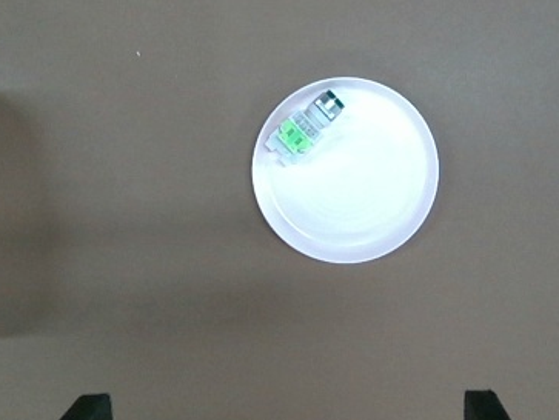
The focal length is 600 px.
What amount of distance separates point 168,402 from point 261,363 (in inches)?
4.25

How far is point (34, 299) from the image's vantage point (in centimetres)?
65.3

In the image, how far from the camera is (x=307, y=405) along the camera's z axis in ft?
2.089

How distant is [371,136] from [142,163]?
9.31 inches

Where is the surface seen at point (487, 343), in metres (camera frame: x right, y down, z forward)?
(0.217, 0.140, 0.609)

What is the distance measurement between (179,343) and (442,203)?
0.311 meters

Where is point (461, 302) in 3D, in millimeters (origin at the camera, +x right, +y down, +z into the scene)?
(189, 96, 607)

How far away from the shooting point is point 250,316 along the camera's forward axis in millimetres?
632

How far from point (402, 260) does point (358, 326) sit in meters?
0.084

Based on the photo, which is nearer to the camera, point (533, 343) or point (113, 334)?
point (533, 343)

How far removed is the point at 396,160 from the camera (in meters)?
0.592

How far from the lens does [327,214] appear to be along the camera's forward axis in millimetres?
607

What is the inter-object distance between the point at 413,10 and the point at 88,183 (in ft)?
1.234

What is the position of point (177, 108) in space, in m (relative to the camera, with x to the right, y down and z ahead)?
(-0.102, -0.104, 0.614)

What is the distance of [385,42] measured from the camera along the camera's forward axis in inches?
23.03

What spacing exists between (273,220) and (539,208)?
27.2cm

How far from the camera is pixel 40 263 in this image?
2.126 feet

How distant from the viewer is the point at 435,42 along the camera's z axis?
58.0cm

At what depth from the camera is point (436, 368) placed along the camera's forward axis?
618 mm

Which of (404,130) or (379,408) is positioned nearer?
(404,130)

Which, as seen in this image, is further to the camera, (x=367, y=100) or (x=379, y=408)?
(x=379, y=408)
